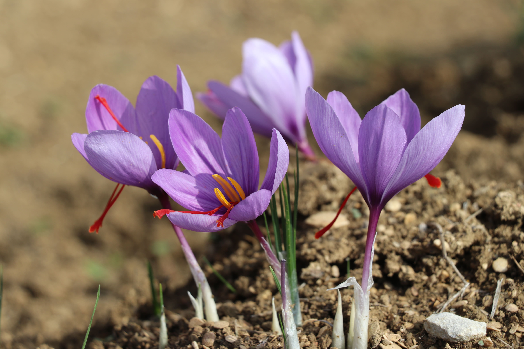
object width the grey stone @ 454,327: 0.009 m.
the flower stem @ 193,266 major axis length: 0.051 m.
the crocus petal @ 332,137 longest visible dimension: 0.039 m.
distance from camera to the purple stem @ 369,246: 0.198 m.
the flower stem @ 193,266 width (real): 0.004 m.
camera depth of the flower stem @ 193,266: 0.220 m.
